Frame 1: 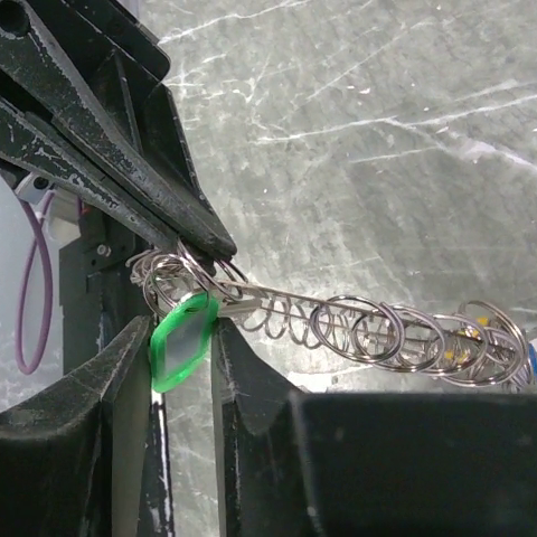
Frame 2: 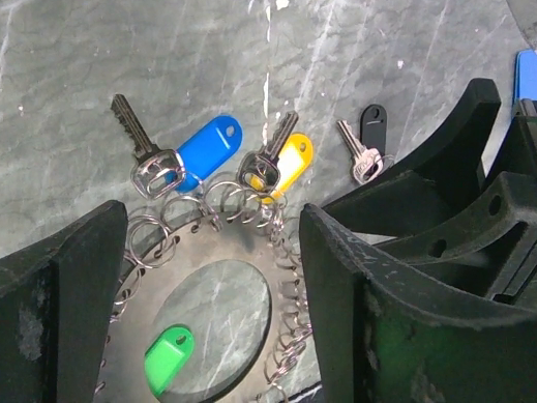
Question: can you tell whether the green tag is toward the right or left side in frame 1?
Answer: left

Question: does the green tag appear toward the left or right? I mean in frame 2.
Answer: left

